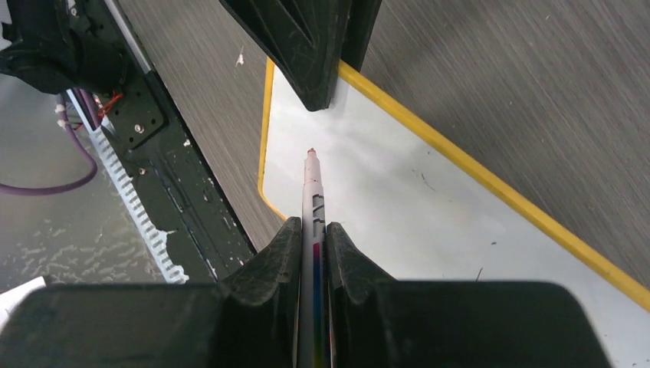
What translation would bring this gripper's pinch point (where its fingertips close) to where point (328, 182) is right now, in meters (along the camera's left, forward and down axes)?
(-0.008, 0.089, -0.022)

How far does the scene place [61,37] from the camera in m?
0.309

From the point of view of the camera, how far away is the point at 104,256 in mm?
443

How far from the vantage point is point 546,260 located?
0.169m

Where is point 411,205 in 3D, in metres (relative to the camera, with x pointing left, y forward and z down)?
(-0.056, 0.204, 0.011)

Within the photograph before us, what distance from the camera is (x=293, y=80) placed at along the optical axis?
0.556ft

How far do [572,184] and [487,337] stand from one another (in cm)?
34.0

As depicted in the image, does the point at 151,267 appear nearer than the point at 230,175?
No

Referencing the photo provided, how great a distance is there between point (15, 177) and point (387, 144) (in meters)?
0.570

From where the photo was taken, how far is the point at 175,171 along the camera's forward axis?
1.331 ft

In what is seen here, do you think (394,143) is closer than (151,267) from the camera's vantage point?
Yes

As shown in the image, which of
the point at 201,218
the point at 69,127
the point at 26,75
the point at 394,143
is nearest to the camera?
the point at 394,143

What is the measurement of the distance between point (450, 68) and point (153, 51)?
13.62 inches

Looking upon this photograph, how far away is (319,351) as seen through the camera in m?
0.094

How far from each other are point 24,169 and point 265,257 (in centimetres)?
56.0

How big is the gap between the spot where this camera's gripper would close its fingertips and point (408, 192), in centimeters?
7.5

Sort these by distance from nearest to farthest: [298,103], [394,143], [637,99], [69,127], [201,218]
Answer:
[394,143], [298,103], [637,99], [201,218], [69,127]

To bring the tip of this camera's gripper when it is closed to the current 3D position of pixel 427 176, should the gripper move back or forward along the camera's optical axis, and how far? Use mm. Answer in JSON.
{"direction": "forward", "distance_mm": 31}

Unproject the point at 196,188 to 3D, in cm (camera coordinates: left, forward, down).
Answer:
(15.1, 40.0, 0.1)

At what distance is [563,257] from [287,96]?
0.568 ft

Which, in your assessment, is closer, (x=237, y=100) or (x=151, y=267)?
(x=237, y=100)

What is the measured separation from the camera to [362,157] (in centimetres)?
20.1

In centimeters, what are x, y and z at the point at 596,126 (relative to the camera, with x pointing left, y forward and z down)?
(-24.3, 28.8, -5.5)

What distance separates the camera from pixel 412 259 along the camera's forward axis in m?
0.240

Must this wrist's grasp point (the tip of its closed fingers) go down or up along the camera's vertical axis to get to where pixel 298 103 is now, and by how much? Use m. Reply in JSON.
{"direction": "up", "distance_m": 0.070}

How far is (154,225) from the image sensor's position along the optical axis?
0.417 metres

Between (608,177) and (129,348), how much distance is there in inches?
14.75
